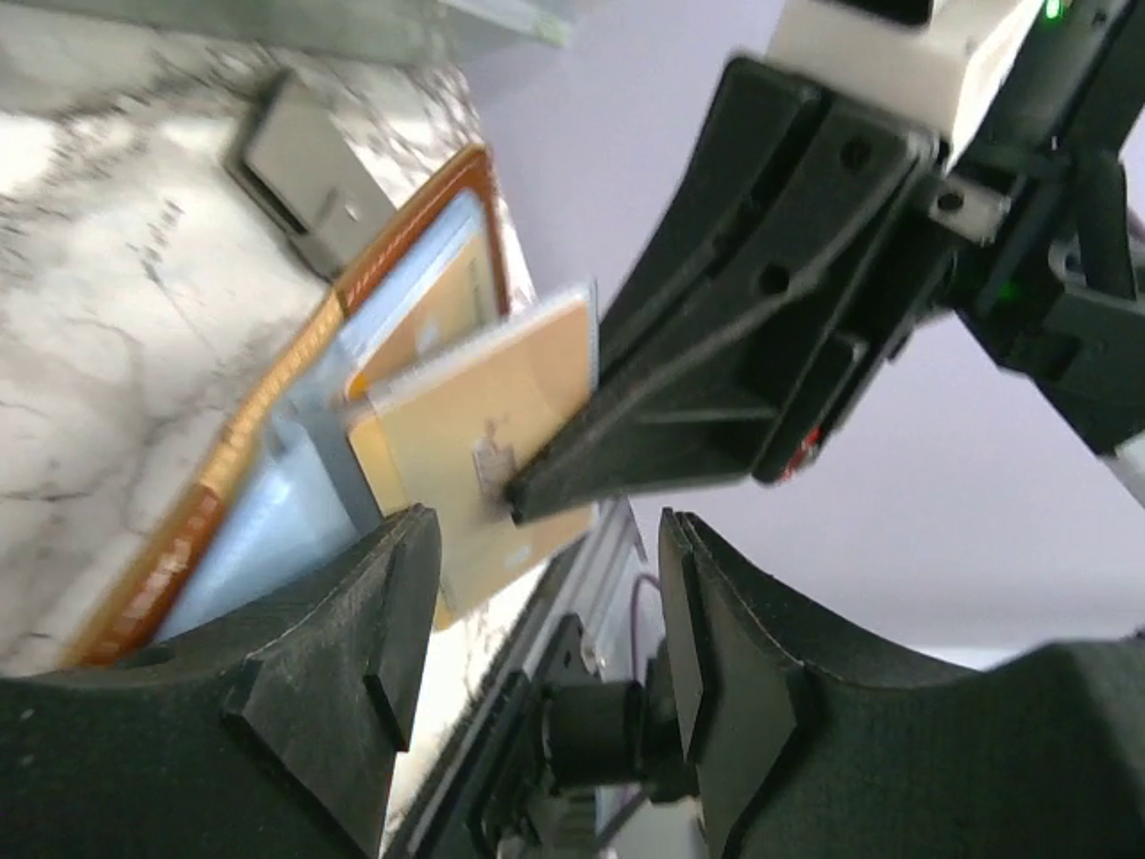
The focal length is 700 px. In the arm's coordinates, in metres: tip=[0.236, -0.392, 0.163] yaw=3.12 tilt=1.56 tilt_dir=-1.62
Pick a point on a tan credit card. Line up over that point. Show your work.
Tan credit card: pixel (448, 430)
Going straight down, the gripper lands at: (64, 636)
Offset right in the picture ≈ -0.027 m (measured parallel to the ground, though from here the point appears right of the landing spot)
Offset up in the picture ≈ 0.009 m
Picture right, in the arm's axes = (cos(yaw), sin(yaw)) = (cos(3.12), sin(3.12)) = (-1.000, 0.022)
Picture up, in the arm's axes = (-sin(yaw), cos(yaw)) = (-0.022, -1.000)
Move = offset right × picture right + offset up × picture up = -0.027 × (-1.000, 0.022) + 0.009 × (-0.022, -1.000) = (0.027, -0.010) m
New position = tip + move = (0.236, -0.392) + (0.027, -0.010) = (0.263, -0.402) m
Length of the move = √(0.027² + (-0.010)²) = 0.029 m
Already lined up (within 0.02 m)? 0.029 ≥ 0.02, so no
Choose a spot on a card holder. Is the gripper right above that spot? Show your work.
Card holder: pixel (126, 621)
Going straight down, the gripper lands at: (64, 636)
Offset right in the picture ≈ -0.060 m (measured parallel to the ground, though from here the point appears right of the landing spot)
Offset up in the picture ≈ -0.040 m (measured parallel to the ground, though from here the point appears above the landing spot)
Picture right, in the arm's axes = (cos(yaw), sin(yaw)) = (cos(3.12), sin(3.12)) = (-1.000, 0.022)
Picture up, in the arm's axes = (-sin(yaw), cos(yaw)) = (-0.022, -1.000)
Move = offset right × picture right + offset up × picture up = -0.060 × (-1.000, 0.022) + (-0.040) × (-0.022, -1.000) = (0.061, 0.039) m
New position = tip + move = (0.236, -0.392) + (0.061, 0.039) = (0.297, -0.353) m
Length of the move = √(0.061² + 0.039²) = 0.072 m
Lined up (within 0.02 m)? 0.072 ≥ 0.02, so no
